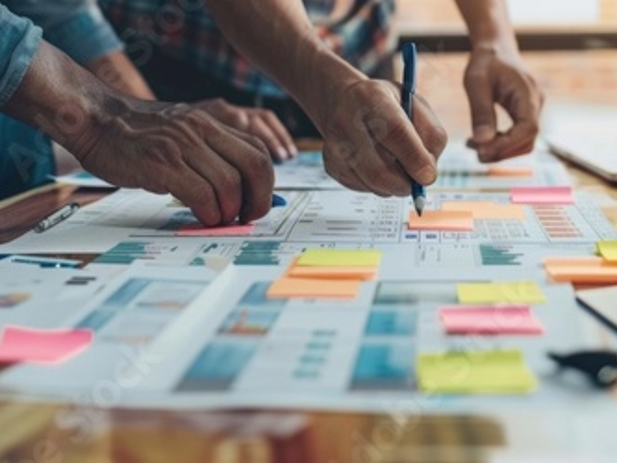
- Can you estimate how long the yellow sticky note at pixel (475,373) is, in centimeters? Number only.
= 6.8
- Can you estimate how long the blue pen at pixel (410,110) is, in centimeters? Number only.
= 14.7
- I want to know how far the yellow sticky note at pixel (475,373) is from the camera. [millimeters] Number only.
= 852
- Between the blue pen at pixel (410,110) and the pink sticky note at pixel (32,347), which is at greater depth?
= blue pen
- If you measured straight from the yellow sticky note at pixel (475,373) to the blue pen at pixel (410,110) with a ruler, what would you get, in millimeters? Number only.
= 423
